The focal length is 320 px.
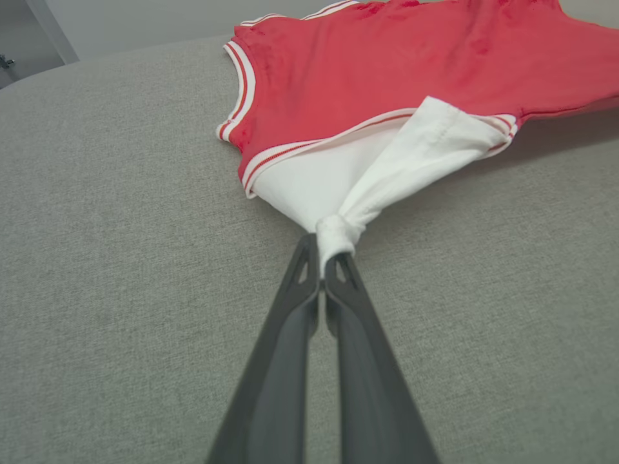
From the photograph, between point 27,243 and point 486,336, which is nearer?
point 486,336

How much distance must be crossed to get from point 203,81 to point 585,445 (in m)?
0.355

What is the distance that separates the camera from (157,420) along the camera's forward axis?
14.5cm

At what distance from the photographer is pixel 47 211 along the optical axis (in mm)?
205

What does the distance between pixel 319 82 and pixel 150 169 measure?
14.6 cm

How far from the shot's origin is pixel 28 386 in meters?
0.151

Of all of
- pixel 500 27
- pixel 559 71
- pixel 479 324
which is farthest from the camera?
pixel 500 27

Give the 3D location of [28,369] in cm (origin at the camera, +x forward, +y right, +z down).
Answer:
(15.5, -14.2, 7.0)

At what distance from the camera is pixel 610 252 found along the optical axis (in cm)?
18.5

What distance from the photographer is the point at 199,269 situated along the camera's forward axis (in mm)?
180

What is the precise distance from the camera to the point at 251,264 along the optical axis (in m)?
0.181

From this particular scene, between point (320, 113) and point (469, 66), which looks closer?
point (320, 113)

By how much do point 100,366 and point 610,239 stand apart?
0.299m

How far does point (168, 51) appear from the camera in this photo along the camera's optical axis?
326mm

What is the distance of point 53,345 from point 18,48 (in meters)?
1.437

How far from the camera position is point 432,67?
0.260m

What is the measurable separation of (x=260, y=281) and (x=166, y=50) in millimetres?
299

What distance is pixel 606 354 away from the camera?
15.9 cm

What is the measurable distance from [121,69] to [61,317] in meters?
0.256

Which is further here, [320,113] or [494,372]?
[320,113]

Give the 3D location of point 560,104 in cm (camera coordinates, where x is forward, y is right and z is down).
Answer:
(22.2, 18.4, -9.3)

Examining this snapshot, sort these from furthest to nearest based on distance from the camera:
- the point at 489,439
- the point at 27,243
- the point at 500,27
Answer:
the point at 500,27 > the point at 27,243 > the point at 489,439

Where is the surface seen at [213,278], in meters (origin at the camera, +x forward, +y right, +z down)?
(0.177, -0.054, 0.026)
